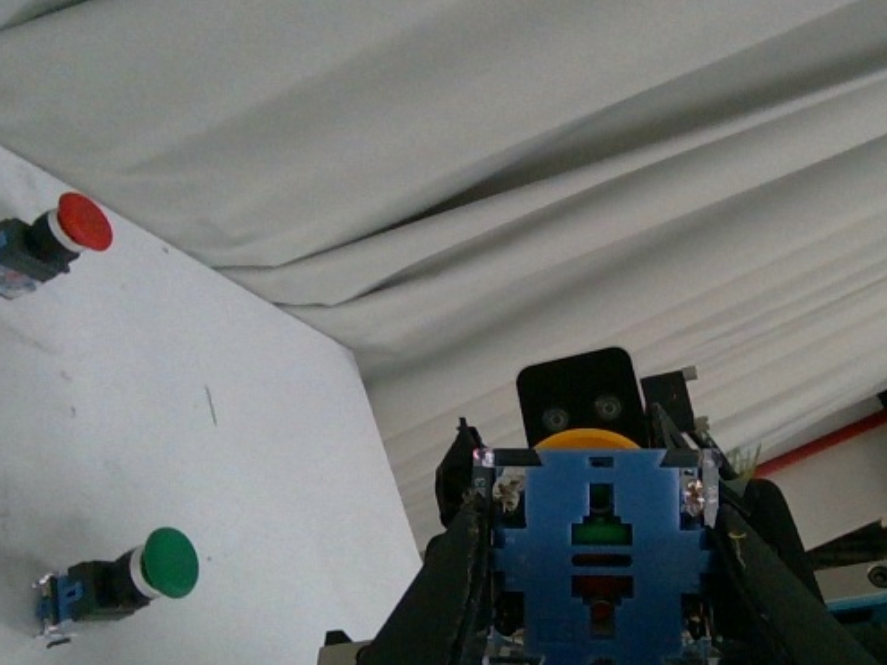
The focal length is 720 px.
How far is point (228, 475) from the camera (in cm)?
57.7
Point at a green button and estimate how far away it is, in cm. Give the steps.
Pixel: (171, 567)
Opposite edges: (170, 527), (170, 595)
Size in the image = 595 - 527 = 68 px
Physical size: about 3.5 cm
Distance from the camera = focal length * physical size / size in the image = 720 * 3.5 / 68 = 37.1 cm
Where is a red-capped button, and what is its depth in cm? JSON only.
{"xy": [83, 219], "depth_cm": 42.3}
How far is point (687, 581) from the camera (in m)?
0.090
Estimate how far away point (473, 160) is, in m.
0.655
